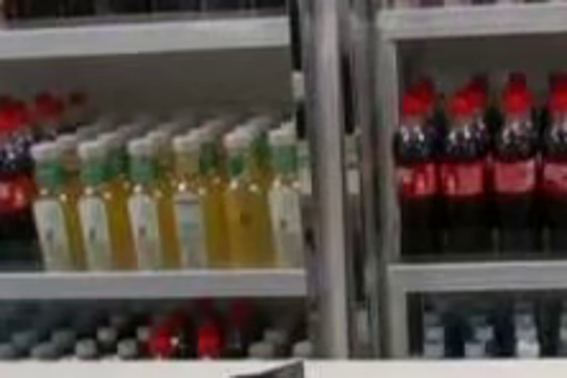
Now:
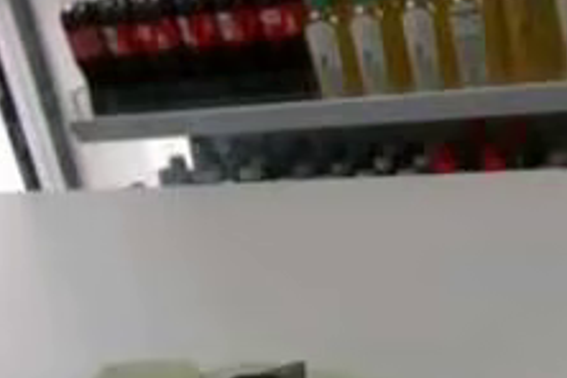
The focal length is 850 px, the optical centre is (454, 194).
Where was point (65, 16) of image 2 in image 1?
out of view
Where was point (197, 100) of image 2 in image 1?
out of view
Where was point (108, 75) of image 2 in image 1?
out of view
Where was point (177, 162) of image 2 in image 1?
out of view
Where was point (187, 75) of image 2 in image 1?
out of view
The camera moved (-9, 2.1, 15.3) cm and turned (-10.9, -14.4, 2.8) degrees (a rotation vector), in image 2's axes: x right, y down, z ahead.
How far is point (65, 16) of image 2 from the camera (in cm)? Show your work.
Match in image 1: out of view, so can't triangulate
Depth: about 131.5 cm
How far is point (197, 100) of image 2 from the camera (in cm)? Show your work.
Match in image 1: out of view, so can't triangulate
Depth: about 129.7 cm
